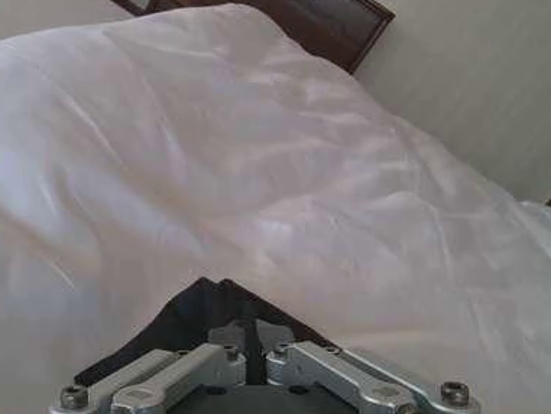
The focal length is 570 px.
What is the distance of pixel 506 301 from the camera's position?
26.76 inches

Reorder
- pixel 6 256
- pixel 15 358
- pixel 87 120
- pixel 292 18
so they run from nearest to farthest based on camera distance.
pixel 15 358 → pixel 6 256 → pixel 87 120 → pixel 292 18

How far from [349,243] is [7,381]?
14.01 inches

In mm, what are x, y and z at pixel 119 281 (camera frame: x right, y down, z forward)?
(-77, 37, 275)

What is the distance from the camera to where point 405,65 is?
359.2 centimetres

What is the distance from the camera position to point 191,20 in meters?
0.88

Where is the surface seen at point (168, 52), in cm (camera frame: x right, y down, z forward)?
(-11.0, -15.9, 57.8)

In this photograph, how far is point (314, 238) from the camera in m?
0.47

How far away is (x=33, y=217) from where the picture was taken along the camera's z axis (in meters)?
0.25

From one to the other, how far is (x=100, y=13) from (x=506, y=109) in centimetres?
291.7

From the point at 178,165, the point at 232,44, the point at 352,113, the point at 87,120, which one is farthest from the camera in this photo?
the point at 352,113

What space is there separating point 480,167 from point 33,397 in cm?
385.3

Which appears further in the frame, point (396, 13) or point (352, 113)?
point (396, 13)

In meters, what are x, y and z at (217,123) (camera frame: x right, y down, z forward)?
(-0.059, -0.084, 0.576)

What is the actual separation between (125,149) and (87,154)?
4.2 centimetres

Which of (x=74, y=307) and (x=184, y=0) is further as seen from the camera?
(x=184, y=0)

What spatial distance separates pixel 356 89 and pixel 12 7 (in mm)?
815

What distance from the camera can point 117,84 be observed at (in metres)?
0.40

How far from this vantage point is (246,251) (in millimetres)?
401

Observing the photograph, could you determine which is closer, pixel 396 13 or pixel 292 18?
pixel 292 18

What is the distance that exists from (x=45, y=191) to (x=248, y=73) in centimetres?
61.3

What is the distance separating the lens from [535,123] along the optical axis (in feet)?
12.05

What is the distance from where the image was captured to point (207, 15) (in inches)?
39.29
